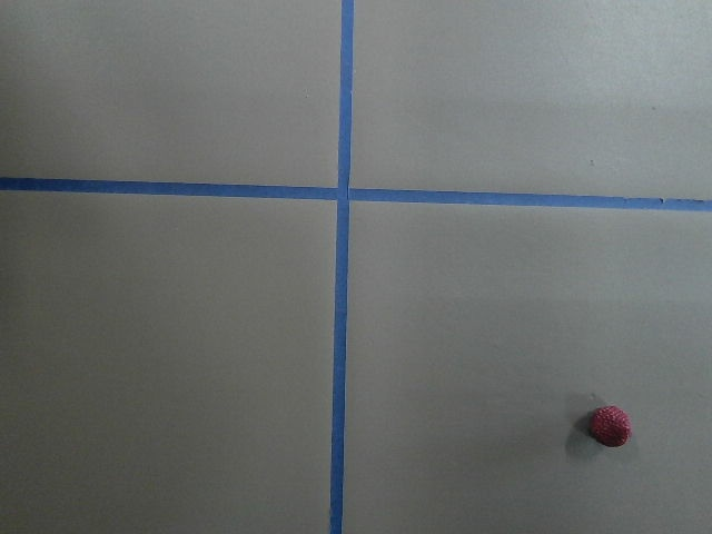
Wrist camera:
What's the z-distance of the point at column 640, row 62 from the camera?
approx. 0.433 metres

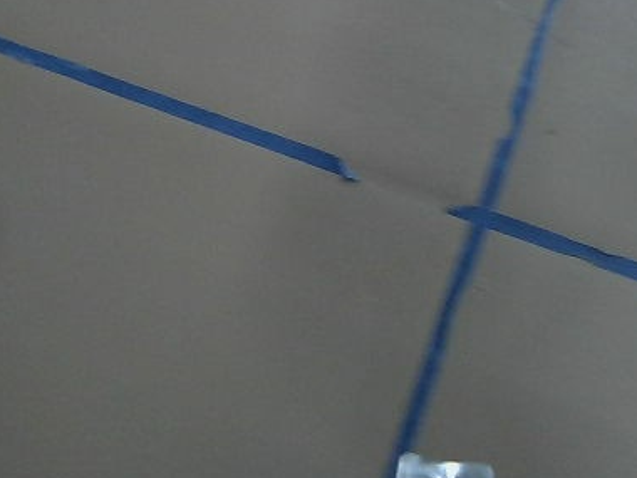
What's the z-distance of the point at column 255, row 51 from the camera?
approx. 0.455 metres

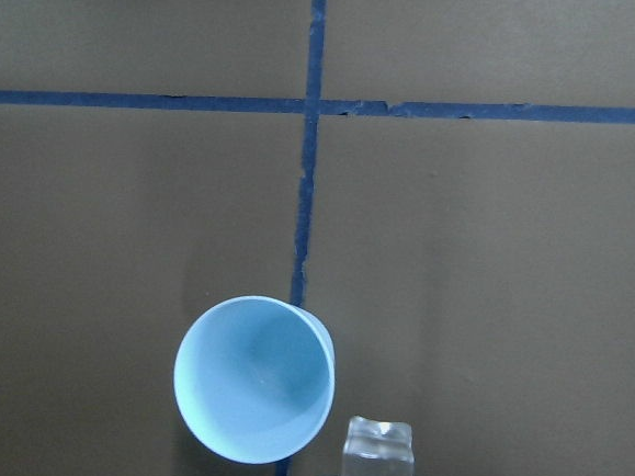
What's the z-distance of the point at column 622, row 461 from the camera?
approx. 0.287 metres

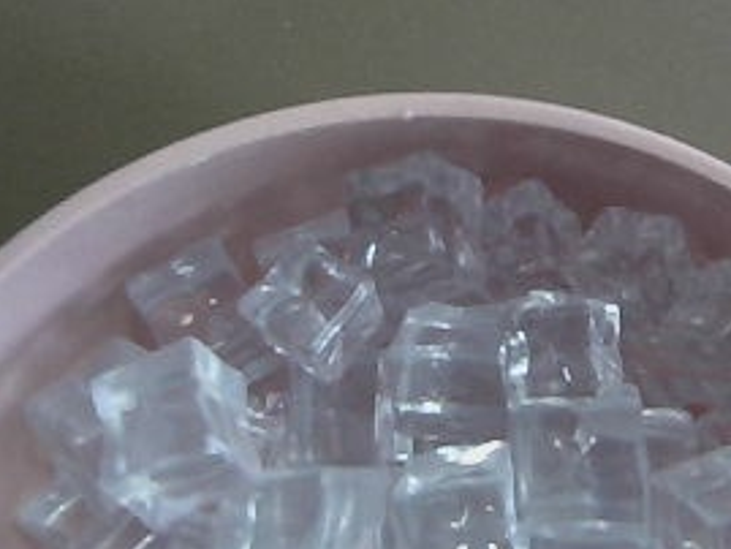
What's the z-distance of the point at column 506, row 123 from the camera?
approx. 0.191 metres

